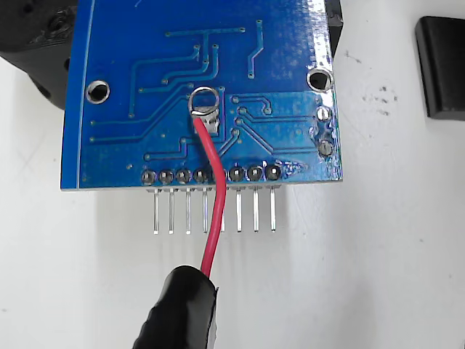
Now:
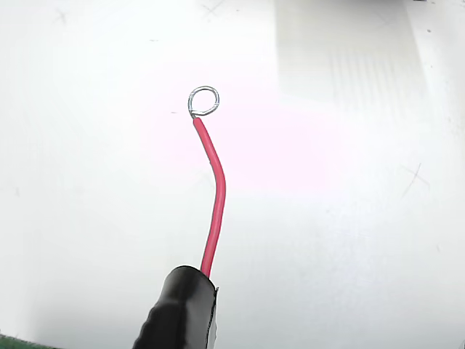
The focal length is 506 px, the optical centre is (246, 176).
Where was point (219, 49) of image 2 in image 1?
[36, 226]
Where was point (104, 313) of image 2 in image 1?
out of view
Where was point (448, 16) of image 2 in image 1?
[349, 129]
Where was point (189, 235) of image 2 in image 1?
out of view
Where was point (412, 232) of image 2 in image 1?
out of view
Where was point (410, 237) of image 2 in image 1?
out of view
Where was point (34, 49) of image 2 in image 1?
out of view
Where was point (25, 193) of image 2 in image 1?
out of view
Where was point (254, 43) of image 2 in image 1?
[71, 218]
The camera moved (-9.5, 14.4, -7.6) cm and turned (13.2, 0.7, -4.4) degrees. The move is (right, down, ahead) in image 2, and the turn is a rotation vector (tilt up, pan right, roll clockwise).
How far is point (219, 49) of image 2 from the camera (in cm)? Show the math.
Same point in image 1: (36, 226)
Lens distortion: too large to triangulate
Depth ~ 29.1 cm
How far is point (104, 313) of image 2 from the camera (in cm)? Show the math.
Same point in image 1: out of view, so can't triangulate
Depth ~ 22.9 cm
